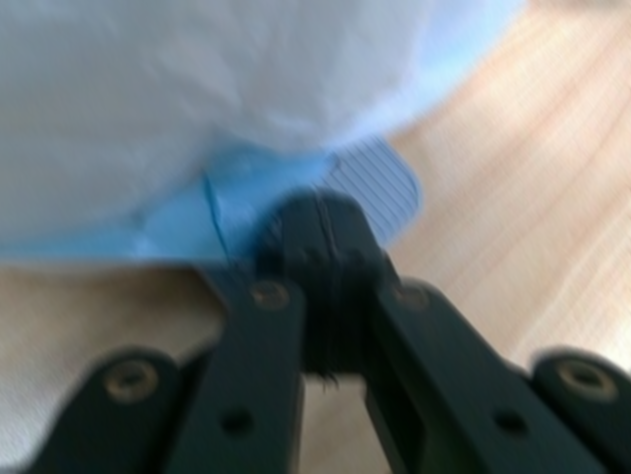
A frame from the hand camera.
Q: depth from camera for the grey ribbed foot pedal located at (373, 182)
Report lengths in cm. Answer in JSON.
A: {"value_cm": 13.1}
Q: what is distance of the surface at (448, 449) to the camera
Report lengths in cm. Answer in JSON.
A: {"value_cm": 5.2}
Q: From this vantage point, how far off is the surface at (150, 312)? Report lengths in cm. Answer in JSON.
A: {"value_cm": 11.3}
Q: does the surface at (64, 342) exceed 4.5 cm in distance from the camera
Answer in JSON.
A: {"value": true}
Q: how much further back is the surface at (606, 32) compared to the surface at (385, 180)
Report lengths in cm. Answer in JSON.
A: {"value_cm": 7.1}
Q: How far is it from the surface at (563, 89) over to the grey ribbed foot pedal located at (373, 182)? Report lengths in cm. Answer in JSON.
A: {"value_cm": 10.6}
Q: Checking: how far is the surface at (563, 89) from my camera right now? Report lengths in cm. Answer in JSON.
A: {"value_cm": 18.0}
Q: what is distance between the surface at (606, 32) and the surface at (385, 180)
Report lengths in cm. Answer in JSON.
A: {"value_cm": 15.2}
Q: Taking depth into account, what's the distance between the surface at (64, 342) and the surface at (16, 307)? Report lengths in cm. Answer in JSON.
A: {"value_cm": 1.7}
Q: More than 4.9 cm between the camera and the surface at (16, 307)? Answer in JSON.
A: {"value": true}
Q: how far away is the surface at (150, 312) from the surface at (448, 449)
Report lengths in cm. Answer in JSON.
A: {"value_cm": 8.6}
